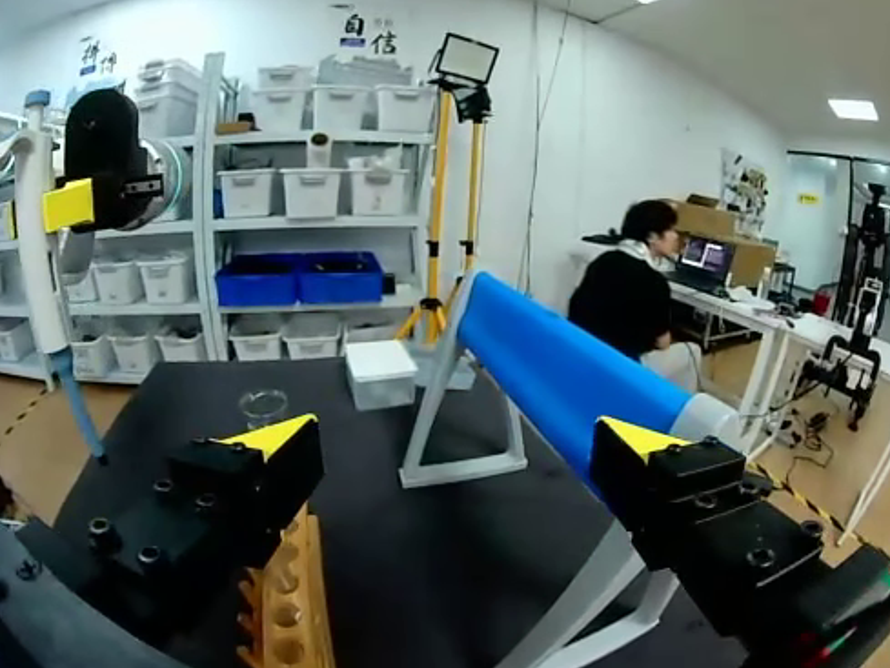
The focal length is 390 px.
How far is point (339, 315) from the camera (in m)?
2.173
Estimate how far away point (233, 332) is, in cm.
185.3
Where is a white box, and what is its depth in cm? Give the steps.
Location: (381, 370)
Endpoints: (349, 378), (416, 371)
Apparent span = sqrt((416 - 349)^2 + (378 - 371)^2) = 67 px
Real span: about 10.6 cm
Depth = focal length * real span / apparent span = 390 * 10.6 / 67 = 61.7 cm
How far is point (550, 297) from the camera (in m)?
2.901
